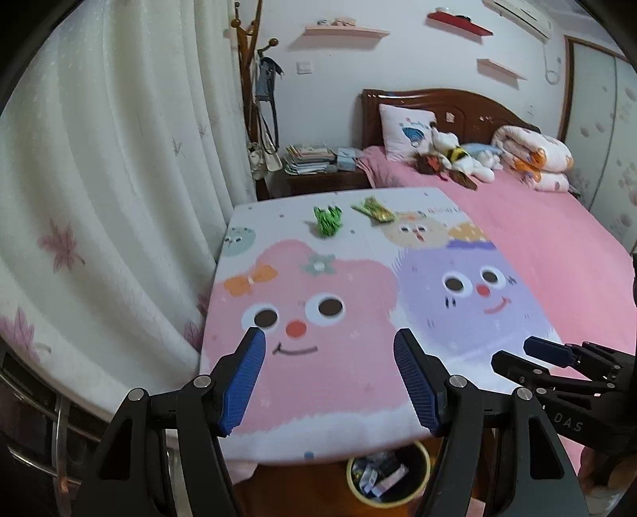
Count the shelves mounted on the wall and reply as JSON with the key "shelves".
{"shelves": 3}
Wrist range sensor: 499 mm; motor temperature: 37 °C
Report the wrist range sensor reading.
The wrist range sensor reads 499 mm.
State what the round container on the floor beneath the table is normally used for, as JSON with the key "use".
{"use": "holding trash"}
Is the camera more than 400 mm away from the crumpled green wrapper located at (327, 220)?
Yes
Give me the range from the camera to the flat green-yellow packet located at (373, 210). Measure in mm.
About 628 mm from the camera.
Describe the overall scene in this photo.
This is a bedroom with a wooden-headboard bed covered in pink bedding, with stuffed toys and a folded quilt on it. In front is a table with a cartoon-face cover and two small green items on top, and a pale curtain hangs on the left. Black gripper jaws with blue pads are visible along the bottom and right.
